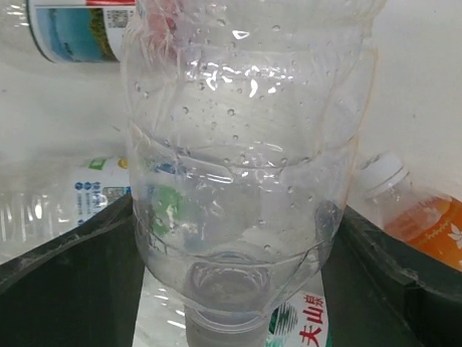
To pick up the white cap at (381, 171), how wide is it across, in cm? 3 centimetres
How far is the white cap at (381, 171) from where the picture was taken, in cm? 26 centimetres
